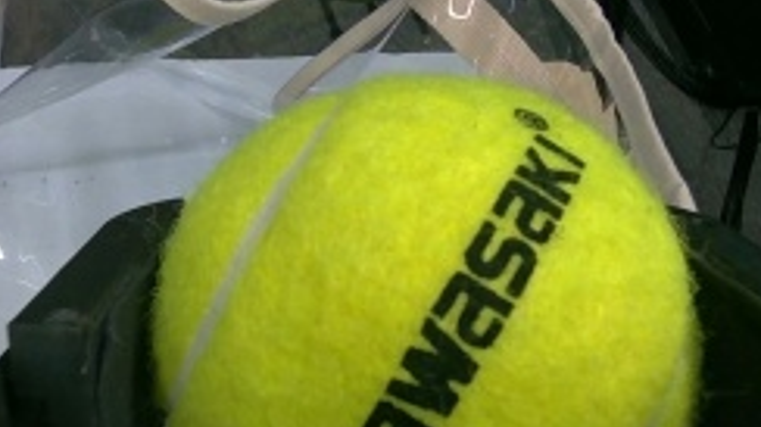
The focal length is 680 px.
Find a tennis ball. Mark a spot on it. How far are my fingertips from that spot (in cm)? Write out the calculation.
Where the fingertips would meet: at (405, 244), depth ~ 11.2 cm
Tennis ball: at (428, 353), depth ~ 6.3 cm
Forward = object depth - fingertip depth = 6.3 - 11.2 = -4.9 cm
Right of the fingertips ~ -0.2 cm
Down from the fingertips ~ 0.7 cm
Distance = sqrt(forward**2 + right**2 + down**2) = sqrt((-4.9)**2 + (-0.2)**2 + 0.7**2) = 5.0 cm
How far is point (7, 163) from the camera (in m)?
0.34
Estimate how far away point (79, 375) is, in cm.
6.7
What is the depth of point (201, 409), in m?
0.07
